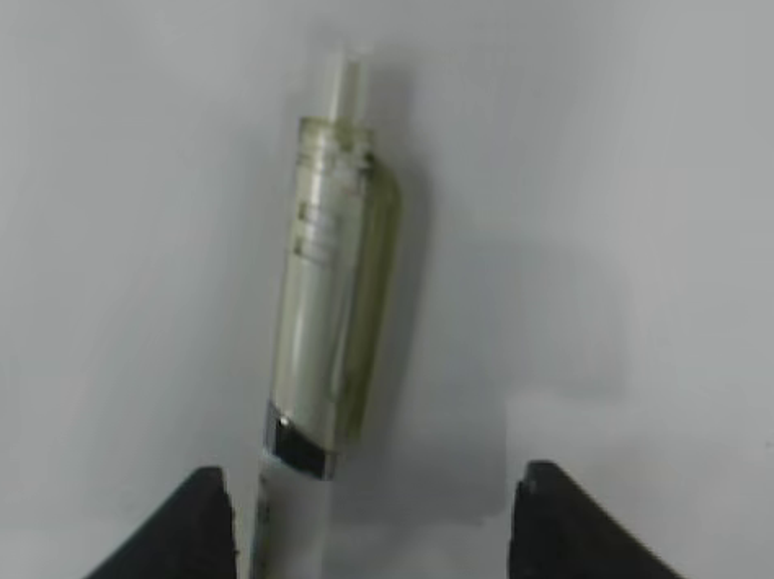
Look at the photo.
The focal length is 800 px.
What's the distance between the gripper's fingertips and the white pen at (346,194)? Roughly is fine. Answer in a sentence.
The distance separating the white pen at (346,194) from the fingertips is 2in.
